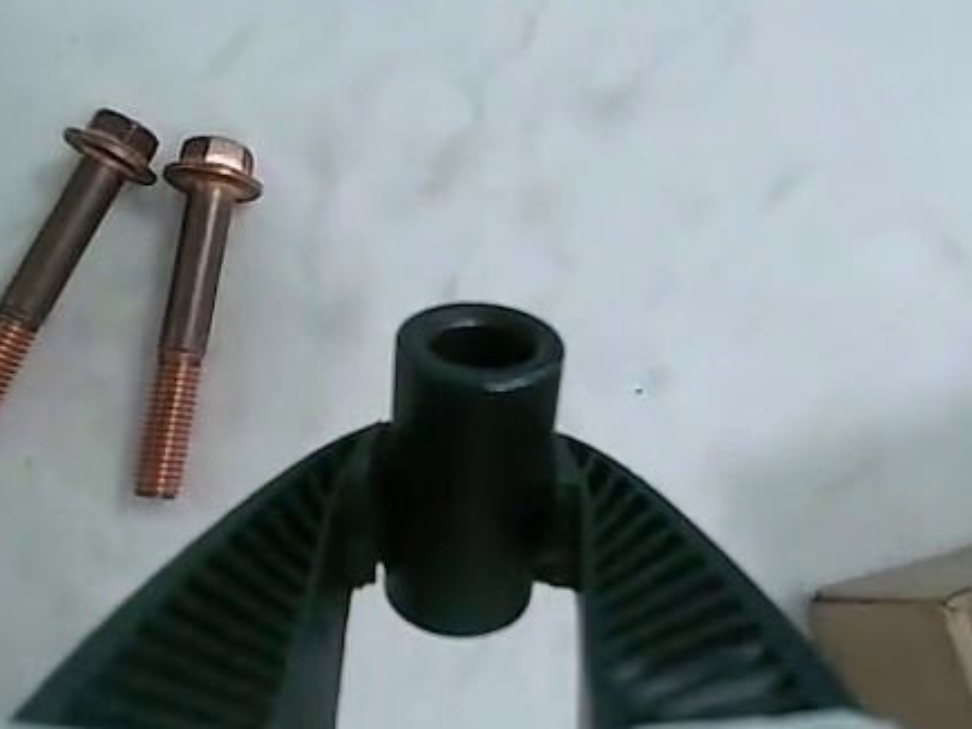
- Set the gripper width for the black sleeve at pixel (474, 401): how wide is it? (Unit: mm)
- 23 mm
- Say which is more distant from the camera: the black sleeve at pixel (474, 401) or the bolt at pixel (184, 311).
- That would be the bolt.
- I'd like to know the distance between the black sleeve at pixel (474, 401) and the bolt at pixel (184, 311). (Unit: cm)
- It comes to 10.7 cm.
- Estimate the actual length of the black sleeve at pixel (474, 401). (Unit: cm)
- around 4.2 cm
